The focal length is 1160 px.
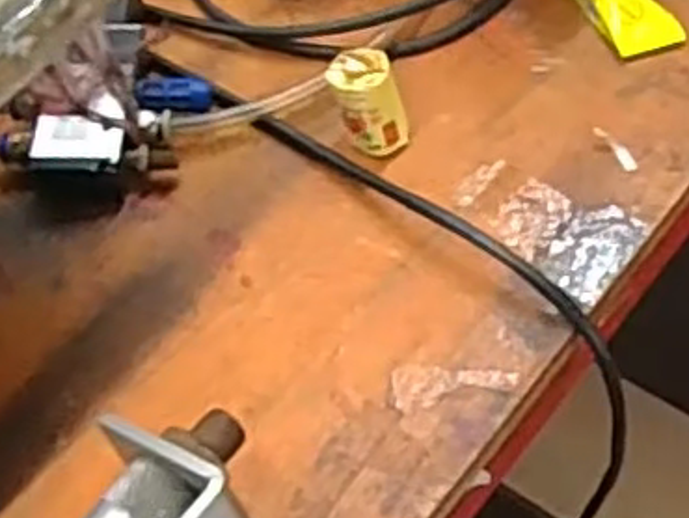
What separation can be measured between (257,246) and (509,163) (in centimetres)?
10.7

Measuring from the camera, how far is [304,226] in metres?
0.456

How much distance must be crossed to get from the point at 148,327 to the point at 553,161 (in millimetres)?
173

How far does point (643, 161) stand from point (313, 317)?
0.149 metres

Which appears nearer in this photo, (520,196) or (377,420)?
(377,420)

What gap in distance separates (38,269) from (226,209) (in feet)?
0.245

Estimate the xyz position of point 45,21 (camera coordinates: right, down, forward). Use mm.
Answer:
(-88, -70, 345)

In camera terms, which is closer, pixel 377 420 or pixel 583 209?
pixel 377 420

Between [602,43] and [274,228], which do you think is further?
[602,43]

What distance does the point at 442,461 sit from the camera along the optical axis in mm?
390

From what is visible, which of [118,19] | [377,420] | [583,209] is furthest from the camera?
[118,19]

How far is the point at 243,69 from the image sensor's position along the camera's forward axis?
50.9 centimetres

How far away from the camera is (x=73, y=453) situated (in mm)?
407

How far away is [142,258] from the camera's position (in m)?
0.453

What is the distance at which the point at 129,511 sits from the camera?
311 millimetres

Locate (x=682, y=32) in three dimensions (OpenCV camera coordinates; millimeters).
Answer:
(150, -100, 504)

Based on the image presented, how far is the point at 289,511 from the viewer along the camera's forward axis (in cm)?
38.5

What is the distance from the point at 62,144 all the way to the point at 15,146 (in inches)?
0.84

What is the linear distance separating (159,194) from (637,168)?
0.193m

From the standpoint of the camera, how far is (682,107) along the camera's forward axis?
0.481 metres

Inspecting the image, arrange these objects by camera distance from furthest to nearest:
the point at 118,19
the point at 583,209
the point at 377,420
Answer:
the point at 118,19 → the point at 583,209 → the point at 377,420

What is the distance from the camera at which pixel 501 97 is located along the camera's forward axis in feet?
1.613

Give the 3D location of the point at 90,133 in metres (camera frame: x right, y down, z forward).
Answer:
(-0.100, -0.050, 0.464)
